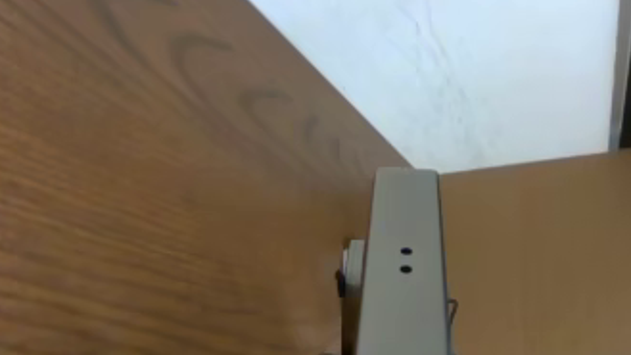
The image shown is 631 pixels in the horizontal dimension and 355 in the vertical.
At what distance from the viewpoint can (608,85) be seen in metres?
0.81

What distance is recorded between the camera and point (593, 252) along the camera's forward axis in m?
1.05

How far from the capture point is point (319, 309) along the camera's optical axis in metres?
0.71

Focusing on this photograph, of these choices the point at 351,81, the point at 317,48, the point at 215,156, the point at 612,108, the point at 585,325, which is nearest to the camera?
the point at 215,156

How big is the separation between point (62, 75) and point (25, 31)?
3.3 cm

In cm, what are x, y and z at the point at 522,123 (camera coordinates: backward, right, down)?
(-95.8, 33.0, -8.5)

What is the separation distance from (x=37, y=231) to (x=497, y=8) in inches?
19.18

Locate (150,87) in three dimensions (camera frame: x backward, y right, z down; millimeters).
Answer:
(-470, -118, -66)

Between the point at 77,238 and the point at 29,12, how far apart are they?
13.3 cm

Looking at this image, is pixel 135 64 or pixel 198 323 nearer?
pixel 135 64

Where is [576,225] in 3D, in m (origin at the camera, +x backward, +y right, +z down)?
(-1.073, 0.469, 0.086)

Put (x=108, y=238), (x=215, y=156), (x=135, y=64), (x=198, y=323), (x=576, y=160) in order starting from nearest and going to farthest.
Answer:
(x=108, y=238), (x=135, y=64), (x=198, y=323), (x=215, y=156), (x=576, y=160)

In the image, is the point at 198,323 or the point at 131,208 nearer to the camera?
the point at 131,208

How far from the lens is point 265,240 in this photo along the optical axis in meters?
0.61

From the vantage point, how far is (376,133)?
994mm

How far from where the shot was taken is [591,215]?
1064mm

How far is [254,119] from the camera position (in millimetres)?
611

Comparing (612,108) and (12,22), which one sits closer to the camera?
(12,22)

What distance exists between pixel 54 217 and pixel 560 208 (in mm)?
932

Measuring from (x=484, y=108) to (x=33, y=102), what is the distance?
0.67 meters

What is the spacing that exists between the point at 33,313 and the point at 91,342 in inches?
1.83

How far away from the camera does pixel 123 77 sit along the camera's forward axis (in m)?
0.44

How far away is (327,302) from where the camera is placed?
73.1cm
